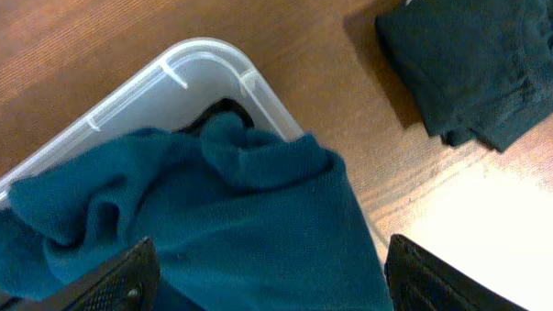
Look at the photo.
Tell me whether the hand should shift up or down, as the wrist camera sees it, to point at the black garment at 472,40. -> up
Does reaching the black garment at 472,40 mean moving the hand left or right? -> right
Along the approach direction, how far is the black garment at 472,40 past the fingertips? Measure in centimetres. -> approximately 18.3 centimeters
